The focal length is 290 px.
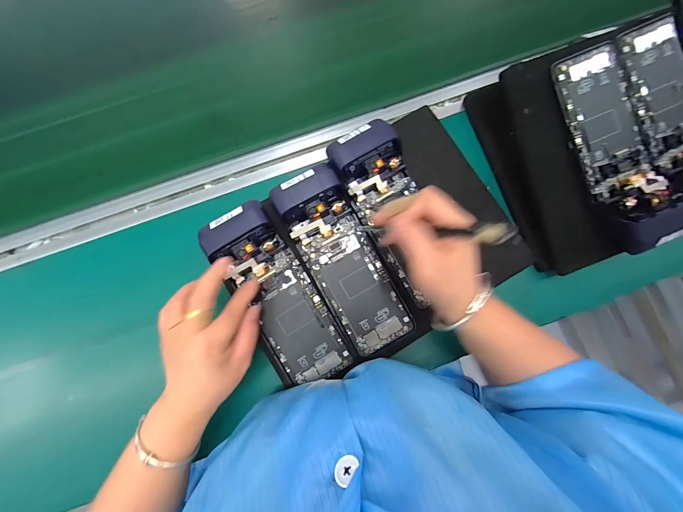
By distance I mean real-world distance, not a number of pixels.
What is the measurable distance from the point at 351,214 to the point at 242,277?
0.152 metres

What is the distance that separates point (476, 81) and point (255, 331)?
418 mm

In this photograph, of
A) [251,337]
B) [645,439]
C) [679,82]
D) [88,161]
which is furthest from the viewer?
[88,161]

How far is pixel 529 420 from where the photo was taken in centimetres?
23.2

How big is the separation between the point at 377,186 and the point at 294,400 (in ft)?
0.820

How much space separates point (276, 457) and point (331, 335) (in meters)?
0.139

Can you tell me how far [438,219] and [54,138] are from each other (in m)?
0.517

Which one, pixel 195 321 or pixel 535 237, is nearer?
pixel 195 321

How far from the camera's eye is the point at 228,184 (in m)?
0.397

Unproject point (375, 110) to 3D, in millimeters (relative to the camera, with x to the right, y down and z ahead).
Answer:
(48, -205, 414)

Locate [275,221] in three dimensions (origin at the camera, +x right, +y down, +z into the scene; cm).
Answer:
(-8.0, -4.2, 35.4)

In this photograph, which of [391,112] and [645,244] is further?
[391,112]

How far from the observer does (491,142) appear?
378 mm

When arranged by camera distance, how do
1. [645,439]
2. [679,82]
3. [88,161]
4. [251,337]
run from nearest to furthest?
1. [645,439]
2. [251,337]
3. [679,82]
4. [88,161]

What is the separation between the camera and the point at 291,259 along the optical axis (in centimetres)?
35.7

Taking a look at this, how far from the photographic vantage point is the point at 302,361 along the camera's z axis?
1.127 ft

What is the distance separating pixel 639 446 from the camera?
20.4 centimetres

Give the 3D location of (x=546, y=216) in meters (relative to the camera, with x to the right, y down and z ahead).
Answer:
(0.241, -0.046, 0.346)

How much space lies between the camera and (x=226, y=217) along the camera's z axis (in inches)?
12.86

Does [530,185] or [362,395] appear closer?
[362,395]

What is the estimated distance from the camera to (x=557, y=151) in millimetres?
336

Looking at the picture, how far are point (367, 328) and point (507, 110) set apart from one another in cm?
30.5

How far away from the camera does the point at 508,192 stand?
0.377 metres
